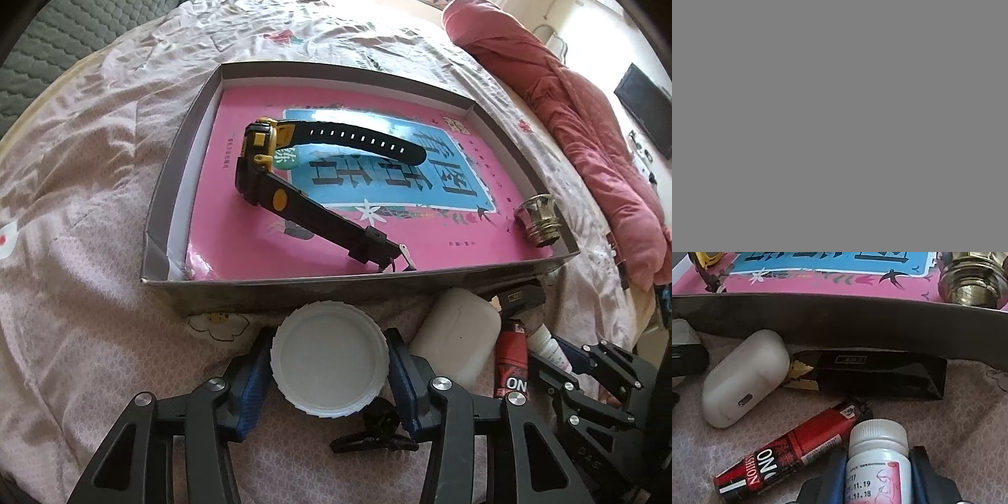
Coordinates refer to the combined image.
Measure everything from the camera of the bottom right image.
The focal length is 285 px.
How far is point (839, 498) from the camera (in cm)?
8.9
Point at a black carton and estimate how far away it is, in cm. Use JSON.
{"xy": [879, 373], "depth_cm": 13.0}
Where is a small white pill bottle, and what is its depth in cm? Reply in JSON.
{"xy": [879, 485], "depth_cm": 9.3}
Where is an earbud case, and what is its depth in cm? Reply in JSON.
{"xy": [745, 378], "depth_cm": 12.6}
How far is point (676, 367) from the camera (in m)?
0.131
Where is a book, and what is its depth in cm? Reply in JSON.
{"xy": [837, 281], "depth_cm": 17.4}
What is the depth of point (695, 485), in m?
0.113
